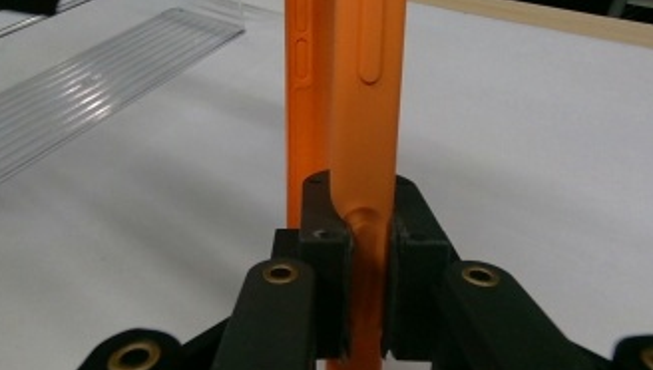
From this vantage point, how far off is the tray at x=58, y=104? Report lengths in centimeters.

I'd estimate 28.4 centimeters.

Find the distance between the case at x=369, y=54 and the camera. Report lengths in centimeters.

7.1 centimeters.

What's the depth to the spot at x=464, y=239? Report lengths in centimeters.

Its depth is about 20.1 centimeters.

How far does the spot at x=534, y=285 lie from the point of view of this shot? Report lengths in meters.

It's about 0.183 meters away.

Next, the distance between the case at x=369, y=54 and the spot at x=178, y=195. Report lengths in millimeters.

The distance is about 179 millimeters.

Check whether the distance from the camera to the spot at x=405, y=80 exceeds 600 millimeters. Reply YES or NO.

NO.

